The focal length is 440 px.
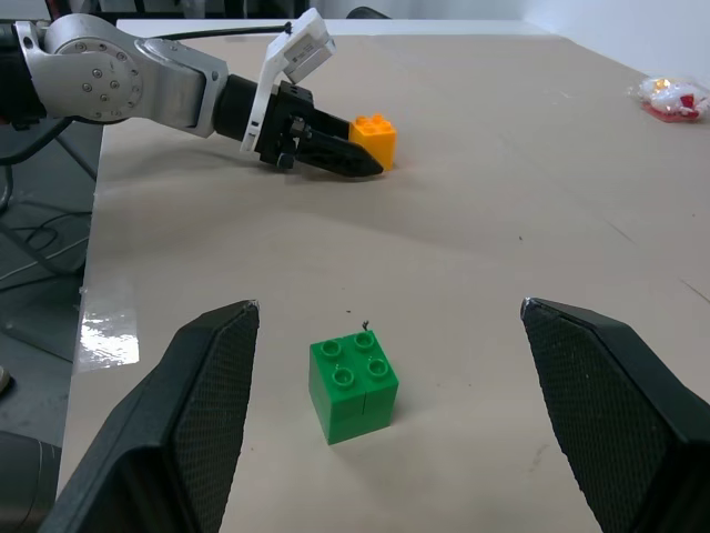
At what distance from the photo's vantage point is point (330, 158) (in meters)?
0.35

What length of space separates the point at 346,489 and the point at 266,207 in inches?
8.36

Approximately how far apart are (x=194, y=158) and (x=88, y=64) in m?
0.11

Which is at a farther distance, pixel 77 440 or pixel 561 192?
pixel 561 192

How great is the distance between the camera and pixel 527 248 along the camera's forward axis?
322mm

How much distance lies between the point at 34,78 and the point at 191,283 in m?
0.17

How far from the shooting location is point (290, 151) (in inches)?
13.58

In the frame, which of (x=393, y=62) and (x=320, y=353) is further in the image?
(x=393, y=62)

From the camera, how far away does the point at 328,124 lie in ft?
1.18

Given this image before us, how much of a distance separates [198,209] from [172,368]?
0.28 metres

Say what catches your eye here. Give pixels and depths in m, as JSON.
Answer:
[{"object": "yellow-orange cube", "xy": [375, 139], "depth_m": 0.358}, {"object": "green cube", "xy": [352, 389], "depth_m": 0.185}]

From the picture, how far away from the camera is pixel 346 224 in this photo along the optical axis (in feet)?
1.06

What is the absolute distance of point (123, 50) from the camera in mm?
285

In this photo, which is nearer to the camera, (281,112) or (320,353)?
(320,353)

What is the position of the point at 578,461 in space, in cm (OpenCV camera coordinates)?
(4.2, 3.6, 7.9)

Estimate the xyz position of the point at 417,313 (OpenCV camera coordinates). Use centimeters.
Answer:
(4.1, 2.9, 26.3)

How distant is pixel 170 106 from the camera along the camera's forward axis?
1.055ft

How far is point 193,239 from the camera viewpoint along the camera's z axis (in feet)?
0.98
